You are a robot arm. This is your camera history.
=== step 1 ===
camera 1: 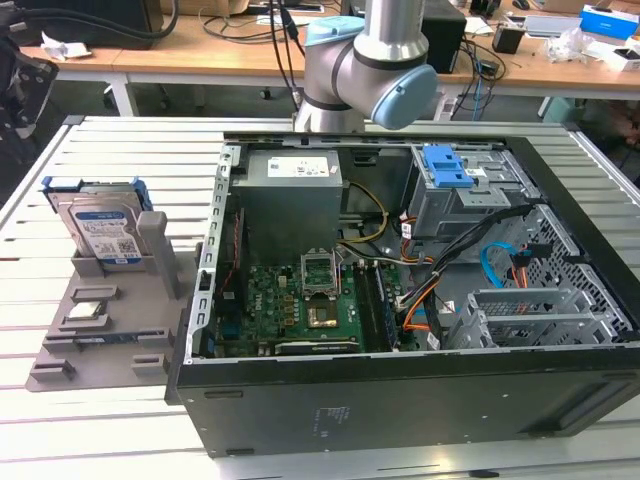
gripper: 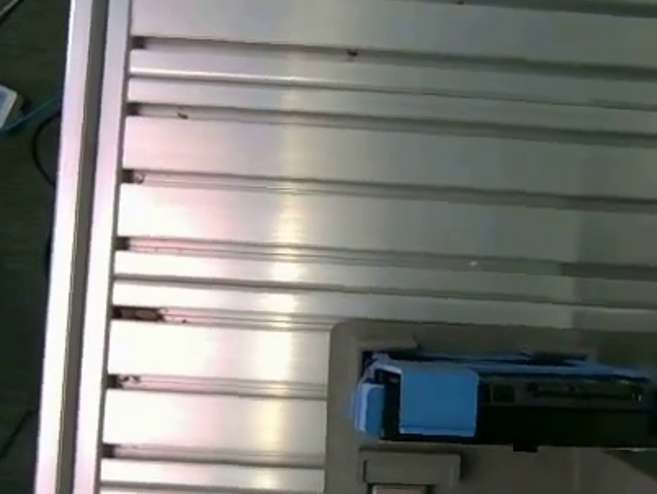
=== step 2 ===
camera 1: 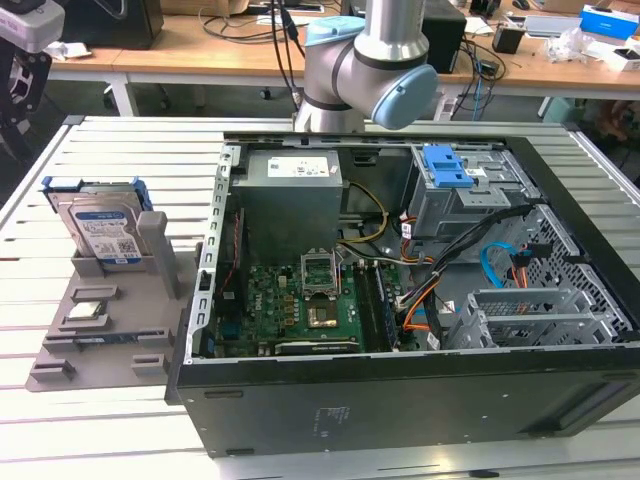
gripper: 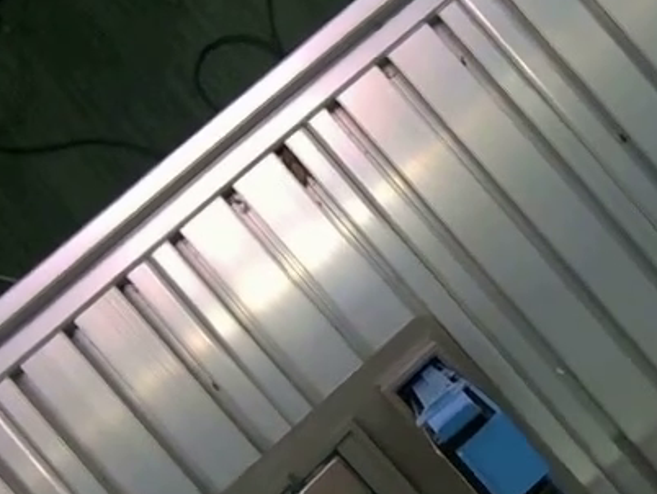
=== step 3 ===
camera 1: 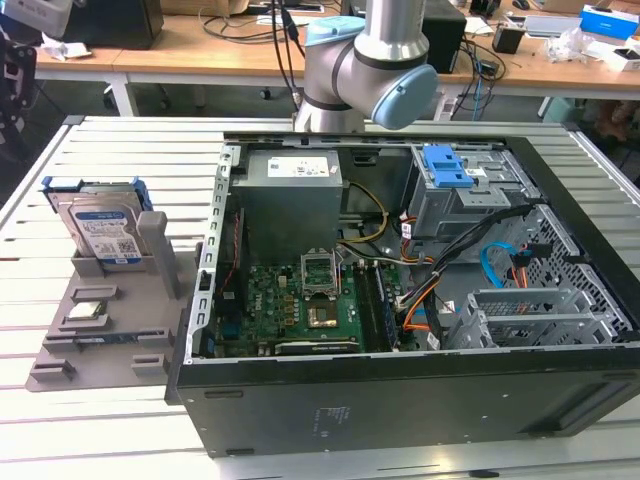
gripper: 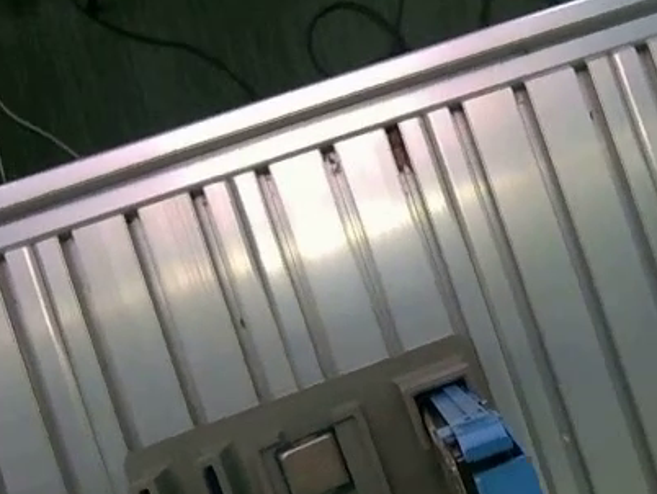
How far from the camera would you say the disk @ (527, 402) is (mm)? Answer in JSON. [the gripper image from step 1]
{"value_mm": 215}
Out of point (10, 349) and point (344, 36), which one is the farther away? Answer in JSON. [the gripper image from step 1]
{"value": "point (10, 349)"}
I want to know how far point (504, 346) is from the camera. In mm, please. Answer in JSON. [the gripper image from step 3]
{"value_mm": 372}
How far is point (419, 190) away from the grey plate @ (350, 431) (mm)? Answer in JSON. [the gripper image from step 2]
{"value_mm": 144}
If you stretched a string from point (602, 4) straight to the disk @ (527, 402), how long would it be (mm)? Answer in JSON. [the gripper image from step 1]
{"value_mm": 285}
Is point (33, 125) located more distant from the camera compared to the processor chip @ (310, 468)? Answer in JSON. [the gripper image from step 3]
{"value": true}
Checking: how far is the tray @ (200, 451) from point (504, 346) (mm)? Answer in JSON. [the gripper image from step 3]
{"value_mm": 184}
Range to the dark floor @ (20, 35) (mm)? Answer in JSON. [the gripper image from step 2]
{"value_mm": 1279}
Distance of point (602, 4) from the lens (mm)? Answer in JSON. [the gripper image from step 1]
{"value_mm": 389}
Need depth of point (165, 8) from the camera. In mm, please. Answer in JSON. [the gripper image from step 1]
{"value_mm": 406}
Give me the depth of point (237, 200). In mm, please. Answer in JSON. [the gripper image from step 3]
{"value_mm": 389}
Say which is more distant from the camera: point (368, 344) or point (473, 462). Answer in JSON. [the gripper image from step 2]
{"value": "point (368, 344)"}
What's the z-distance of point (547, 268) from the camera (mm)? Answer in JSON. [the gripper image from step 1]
{"value_mm": 373}
